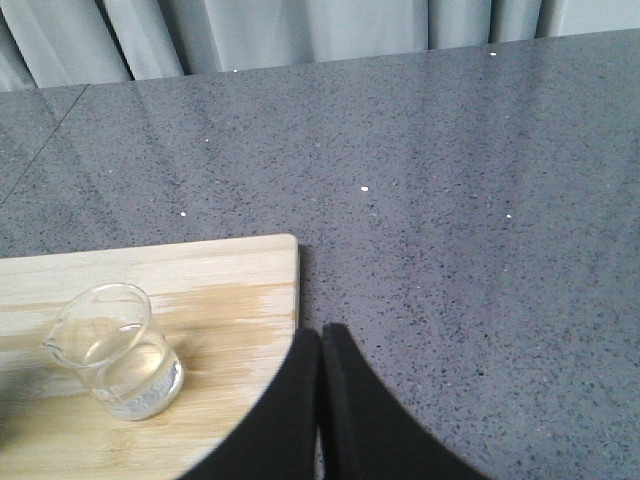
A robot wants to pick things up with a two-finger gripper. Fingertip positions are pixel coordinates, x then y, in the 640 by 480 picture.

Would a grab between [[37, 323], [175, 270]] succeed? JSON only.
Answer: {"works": false, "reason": "misses"}

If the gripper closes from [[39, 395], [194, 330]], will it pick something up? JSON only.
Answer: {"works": true}

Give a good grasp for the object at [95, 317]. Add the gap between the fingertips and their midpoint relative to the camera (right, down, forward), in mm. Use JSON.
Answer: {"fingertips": [[53, 402], [181, 313]], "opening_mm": 73, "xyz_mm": [-106, 66, 260]}

